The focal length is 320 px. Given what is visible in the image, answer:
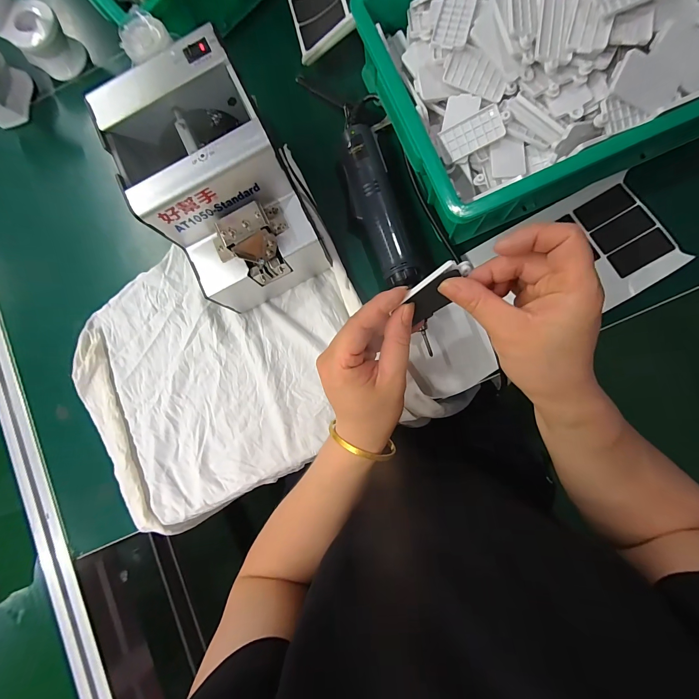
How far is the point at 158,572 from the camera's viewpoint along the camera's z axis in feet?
1.522

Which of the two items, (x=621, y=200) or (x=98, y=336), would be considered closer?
(x=621, y=200)

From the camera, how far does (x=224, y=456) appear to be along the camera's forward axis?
0.372m

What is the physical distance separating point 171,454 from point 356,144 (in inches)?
16.18

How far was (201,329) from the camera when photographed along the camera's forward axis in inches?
15.03

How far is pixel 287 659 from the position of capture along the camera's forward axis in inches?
7.67

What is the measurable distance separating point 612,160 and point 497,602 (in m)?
0.433

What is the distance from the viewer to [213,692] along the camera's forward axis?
0.640ft

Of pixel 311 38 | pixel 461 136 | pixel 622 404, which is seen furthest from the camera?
pixel 622 404

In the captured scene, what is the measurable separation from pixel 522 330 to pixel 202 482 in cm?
36.7

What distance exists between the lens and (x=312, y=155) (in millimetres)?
395

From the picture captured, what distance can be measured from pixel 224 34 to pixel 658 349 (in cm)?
121.1

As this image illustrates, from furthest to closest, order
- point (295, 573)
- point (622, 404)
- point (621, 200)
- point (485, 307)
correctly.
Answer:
1. point (622, 404)
2. point (621, 200)
3. point (295, 573)
4. point (485, 307)

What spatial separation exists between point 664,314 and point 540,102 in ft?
2.933

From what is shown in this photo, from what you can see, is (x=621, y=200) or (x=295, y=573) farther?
(x=621, y=200)

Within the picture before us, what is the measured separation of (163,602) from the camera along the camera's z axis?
45.9cm

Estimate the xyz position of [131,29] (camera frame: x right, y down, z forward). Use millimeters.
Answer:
(-187, -274, 272)

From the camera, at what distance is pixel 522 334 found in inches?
8.48

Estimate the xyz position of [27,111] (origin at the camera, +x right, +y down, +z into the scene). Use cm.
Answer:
(-45.1, -33.4, 44.5)

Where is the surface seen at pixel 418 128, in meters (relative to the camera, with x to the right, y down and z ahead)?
(0.066, -0.212, 0.304)

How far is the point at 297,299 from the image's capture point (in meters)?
0.376

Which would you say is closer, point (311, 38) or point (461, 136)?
point (461, 136)

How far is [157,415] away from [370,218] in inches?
13.14
